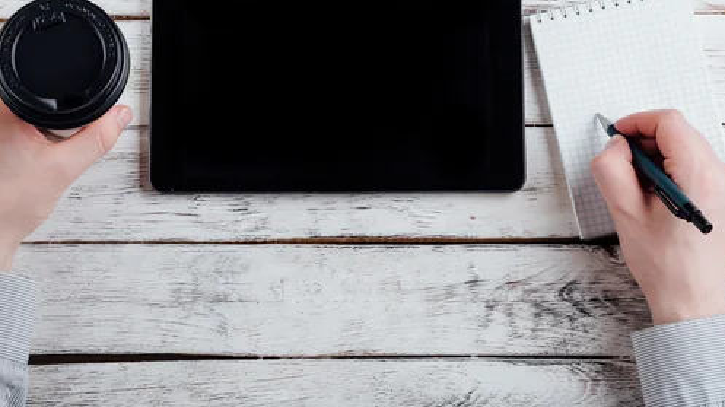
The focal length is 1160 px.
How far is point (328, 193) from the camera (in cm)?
79.6
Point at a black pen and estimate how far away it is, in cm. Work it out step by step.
Pixel: (661, 181)
Endpoints: (598, 114), (708, 234)
Size in pixels = sqrt((708 - 598)^2 + (234 - 114)^2) = 163 px
Actual size ≈ 10.3 cm
Depth = focal length * actual size / size in pixels = 1160 * 10.3 / 163 = 73.3 cm
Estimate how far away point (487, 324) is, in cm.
78.9
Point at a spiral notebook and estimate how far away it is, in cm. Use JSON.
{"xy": [620, 79], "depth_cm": 79.6}
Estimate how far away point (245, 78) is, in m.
0.790
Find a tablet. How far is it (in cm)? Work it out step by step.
Pixel: (337, 63)
Endpoints: (153, 66), (521, 63)
Size in pixels = sqrt((521 - 153)^2 + (66 - 63)^2) = 368 px
Actual size ≈ 25.1 cm
Depth = focal length * actual size / size in pixels = 1160 * 25.1 / 368 = 79.1 cm
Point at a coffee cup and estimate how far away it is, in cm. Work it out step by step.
Pixel: (60, 63)
Endpoints: (29, 123), (92, 3)
Size in pixels = sqrt((92 - 29)^2 + (123 - 3)^2) = 136 px
Actual size ≈ 7.9 cm
Depth = focal length * actual size / size in pixels = 1160 * 7.9 / 136 = 67.4 cm
